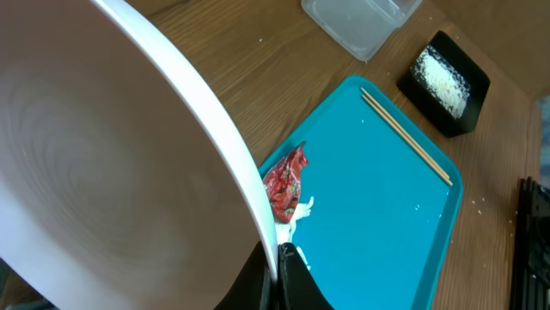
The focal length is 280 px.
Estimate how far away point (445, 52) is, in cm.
71.8
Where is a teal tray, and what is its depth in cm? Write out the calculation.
Location: (373, 236)
Endpoints: (292, 133), (438, 279)
Span in pixels = √((438 − 292)² + (279 − 133)²) = 206 px
True span ≈ 30.8 cm
Depth = focal length × true span / span in pixels = 280 × 30.8 / 206 = 41.9 cm
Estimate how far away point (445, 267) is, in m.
0.45
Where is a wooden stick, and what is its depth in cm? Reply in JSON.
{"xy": [423, 155], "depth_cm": 52.8}
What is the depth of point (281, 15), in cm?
53.3
